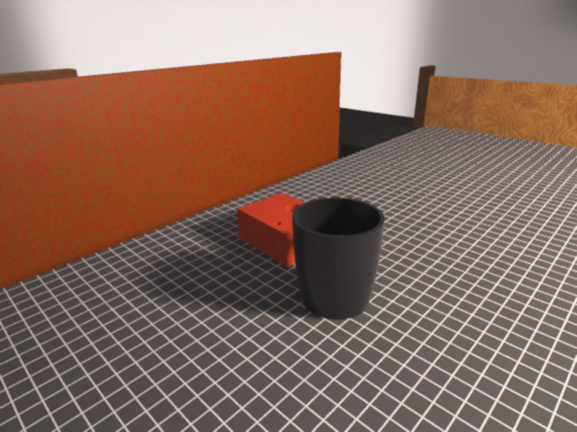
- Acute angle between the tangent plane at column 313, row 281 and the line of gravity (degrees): 5°
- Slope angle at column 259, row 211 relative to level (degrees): 0°
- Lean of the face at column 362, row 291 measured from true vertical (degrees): 6°
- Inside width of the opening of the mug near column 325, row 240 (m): 0.084 meters
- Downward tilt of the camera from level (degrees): 26°
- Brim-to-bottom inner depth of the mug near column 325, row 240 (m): 0.099 meters
